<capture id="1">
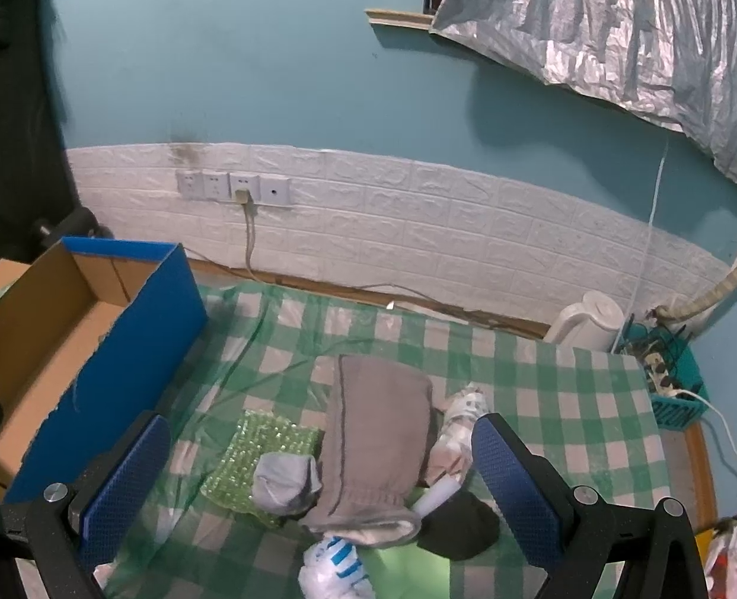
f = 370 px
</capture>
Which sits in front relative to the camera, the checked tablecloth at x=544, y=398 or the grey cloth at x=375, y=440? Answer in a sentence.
That would be the grey cloth.
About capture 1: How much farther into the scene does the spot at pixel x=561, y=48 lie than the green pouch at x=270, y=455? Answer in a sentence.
It's 0.207 m farther away.
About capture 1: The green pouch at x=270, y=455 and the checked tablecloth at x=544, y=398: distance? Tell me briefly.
Around 0.317 m.
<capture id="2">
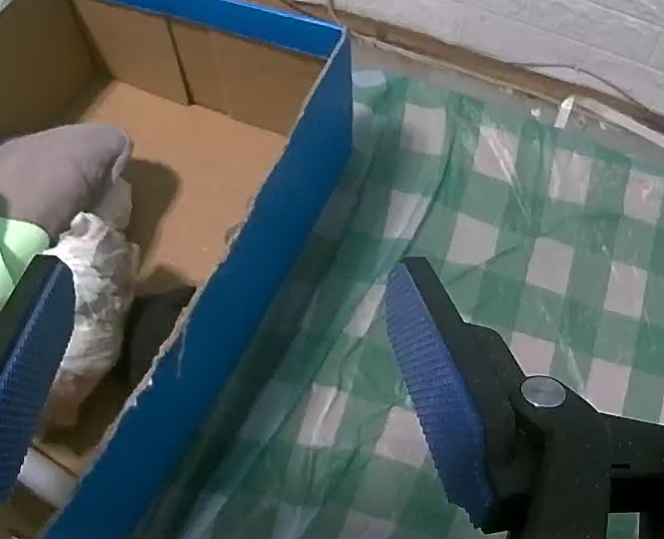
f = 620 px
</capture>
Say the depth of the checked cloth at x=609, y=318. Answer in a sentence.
It's about 0.387 m away.
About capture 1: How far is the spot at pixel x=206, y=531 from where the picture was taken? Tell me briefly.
Around 0.242 m.
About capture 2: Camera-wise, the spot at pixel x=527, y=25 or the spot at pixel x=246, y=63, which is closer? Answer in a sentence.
Pretty sure it's the spot at pixel x=246, y=63.
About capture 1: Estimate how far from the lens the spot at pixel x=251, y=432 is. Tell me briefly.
Estimated at 0.316 m.
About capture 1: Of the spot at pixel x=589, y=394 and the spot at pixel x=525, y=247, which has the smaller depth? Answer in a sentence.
Pretty sure it's the spot at pixel x=589, y=394.
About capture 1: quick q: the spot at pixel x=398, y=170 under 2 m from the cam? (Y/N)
Y
